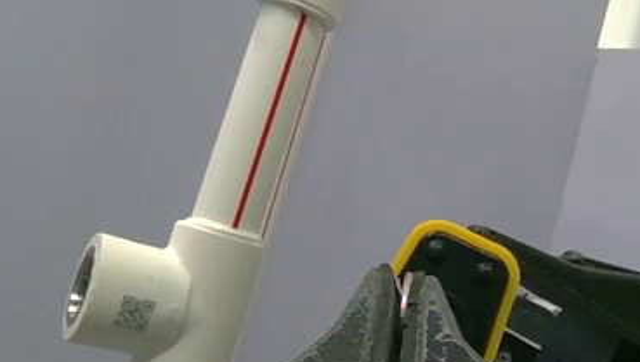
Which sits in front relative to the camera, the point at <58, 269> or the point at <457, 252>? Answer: The point at <457, 252>.
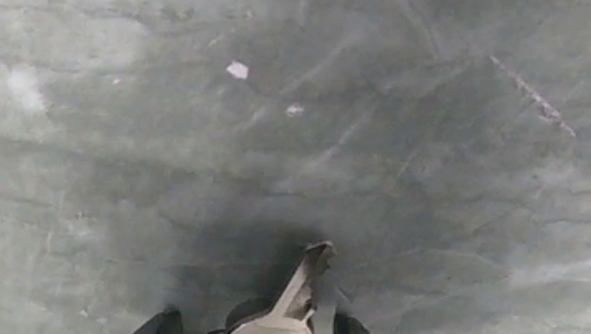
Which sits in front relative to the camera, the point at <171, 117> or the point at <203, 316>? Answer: The point at <171, 117>.
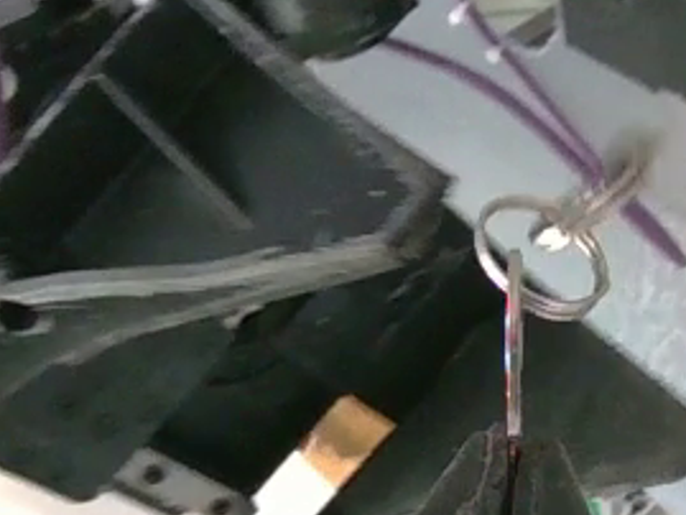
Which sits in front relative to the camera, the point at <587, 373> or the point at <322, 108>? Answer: The point at <322, 108>.
